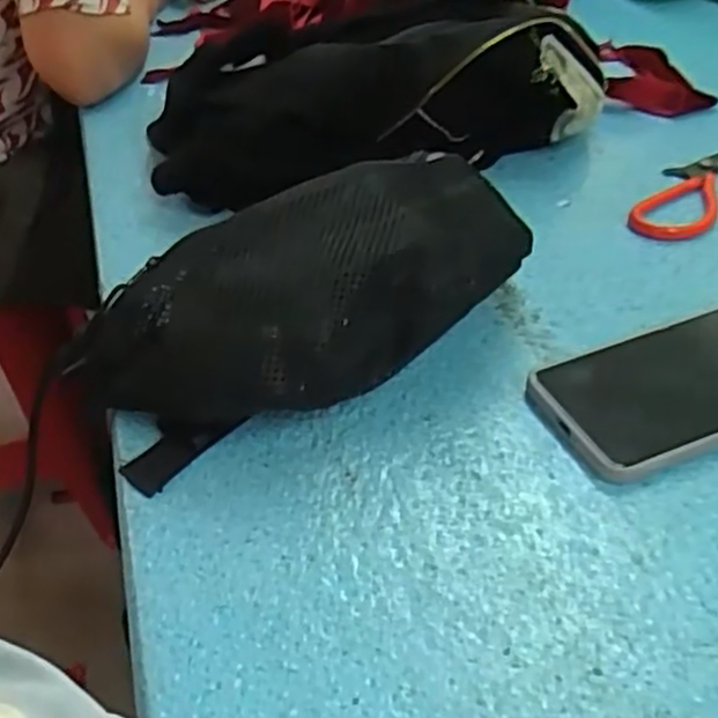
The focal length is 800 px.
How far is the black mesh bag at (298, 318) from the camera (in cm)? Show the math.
Edges: (89, 397), (513, 211)
Actual size: about 25.2 cm
Size in the image = sqrt((513 - 89)^2 + (397 - 211)^2) = 463 px
Depth = focal length * actual size / size in the image = 800 * 25.2 / 463 = 43.5 cm
